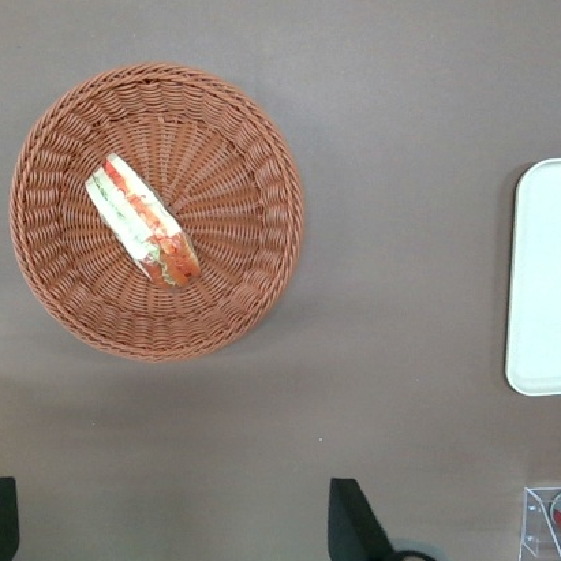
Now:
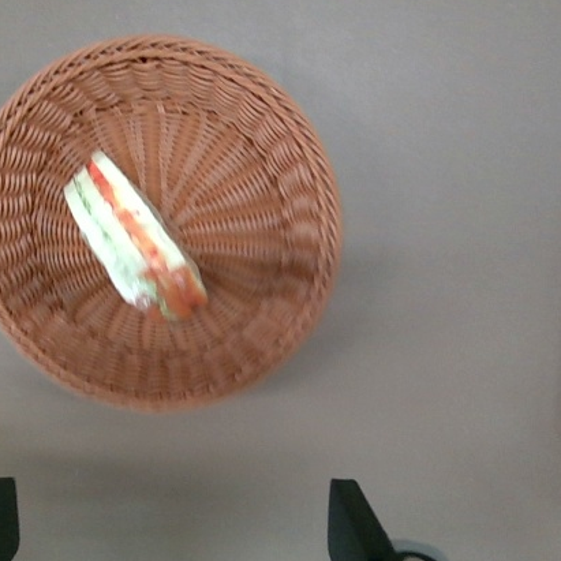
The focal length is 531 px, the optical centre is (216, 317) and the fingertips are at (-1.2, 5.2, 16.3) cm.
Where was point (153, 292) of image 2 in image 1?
[157, 254]
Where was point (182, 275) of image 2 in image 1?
[179, 239]
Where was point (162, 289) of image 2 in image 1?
[163, 252]
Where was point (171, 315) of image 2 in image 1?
[171, 282]
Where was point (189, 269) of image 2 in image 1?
[184, 238]
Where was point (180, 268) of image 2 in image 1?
[178, 234]
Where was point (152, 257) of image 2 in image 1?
[156, 227]
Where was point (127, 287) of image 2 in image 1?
[137, 250]
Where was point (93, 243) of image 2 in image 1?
[110, 220]
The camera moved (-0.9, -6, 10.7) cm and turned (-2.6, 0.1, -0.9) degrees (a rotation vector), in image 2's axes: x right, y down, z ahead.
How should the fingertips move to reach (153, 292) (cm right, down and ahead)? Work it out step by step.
Match in image 1: (157, 254)
Lens distortion: small
With the camera's turn undone = (157, 254) rotated by (2.6, -0.1, 0.9) degrees = (157, 228)
Parallax in y = 228 - 292 = -64 px
Pixels from centre = 228 - 317 = -89 px
Depth = (focal length · move down - pixels from centre · move ahead) / parallax = (531 · (-6) - (-89) · 10.7) / (-64) = (-3186 - (-952.3)) / (-64) = -2233.7 / (-64) = 34.9 cm
Right of the camera = (x - centre x) · depth / focal length = (153 - 216) · 34.9 / 531 = -4.1 cm
Down from the camera = (y - centre y) · depth / focal length = (292 - 317) · 34.9 / 531 = -1.6 cm
Offset = (right, down, depth) - fingertips = (-4.1, -1.6, 34.9) - (-1.2, 5.2, 16.3) = (-2.9, -6.8, 18.6) cm
Is that point where the fingertips would close? no
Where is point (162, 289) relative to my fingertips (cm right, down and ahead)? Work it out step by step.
Match in image 1: (163, 252)
Lens distortion: small
With the camera's turn undone = (163, 252) rotated by (2.6, -0.1, 0.9) degrees = (163, 227)
Parallax in y = 227 - 289 = -62 px
Pixels from centre = 227 - 317 = -90 px
Depth = (focal length · move down - pixels from centre · move ahead) / parallax = (531 · (-6) - (-90) · 10.7) / (-62) = (-3186 - (-963)) / (-62) = -2223 / (-62) = 35.9 cm
Right of the camera = (x - centre x) · depth / focal length = (162 - 216) · 35.9 / 531 = -3.7 cm
Down from the camera = (y - centre y) · depth / focal length = (289 - 317) · 35.9 / 531 = -1.9 cm
Offset = (right, down, depth) - fingertips = (-3.7, -1.9, 35.9) - (-1.2, 5.2, 16.3) = (-2.5, -7.1, 19.6) cm
Is that point where the fingertips would close? no
